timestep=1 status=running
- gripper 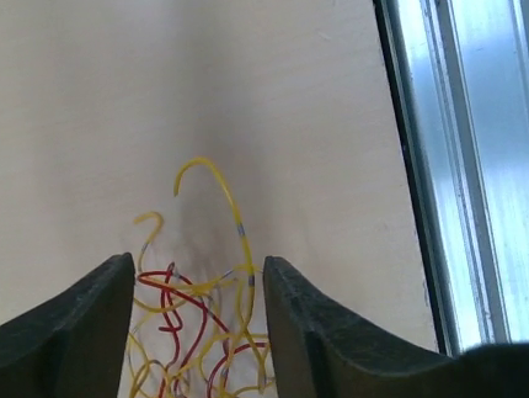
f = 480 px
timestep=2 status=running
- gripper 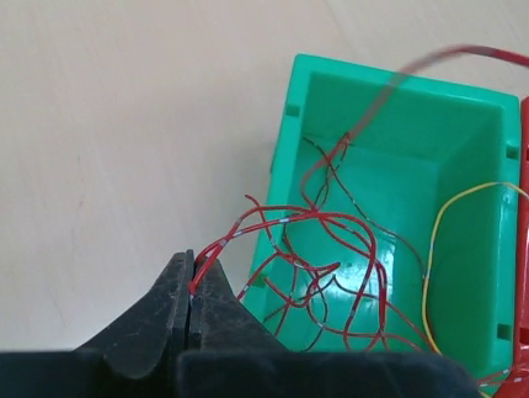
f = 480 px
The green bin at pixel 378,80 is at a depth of 26 cm.
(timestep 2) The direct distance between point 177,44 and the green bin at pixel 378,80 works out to 16 cm.
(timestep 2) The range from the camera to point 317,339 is 29 cm.
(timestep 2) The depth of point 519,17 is 38 cm.
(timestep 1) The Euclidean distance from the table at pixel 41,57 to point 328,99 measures 12 cm.
